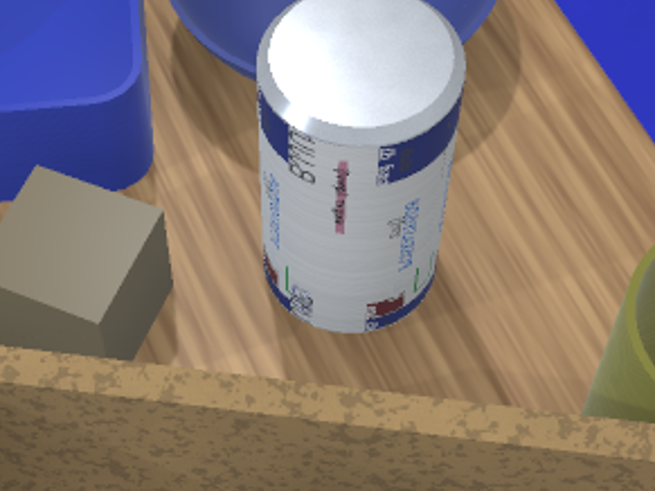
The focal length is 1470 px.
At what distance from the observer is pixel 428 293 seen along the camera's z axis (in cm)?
56.4

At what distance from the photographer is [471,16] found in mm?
602

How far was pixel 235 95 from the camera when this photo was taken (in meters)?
0.62

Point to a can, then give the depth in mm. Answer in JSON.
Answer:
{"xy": [356, 154], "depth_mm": 458}

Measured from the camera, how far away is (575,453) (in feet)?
1.30

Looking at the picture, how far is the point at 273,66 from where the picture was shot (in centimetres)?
46.6
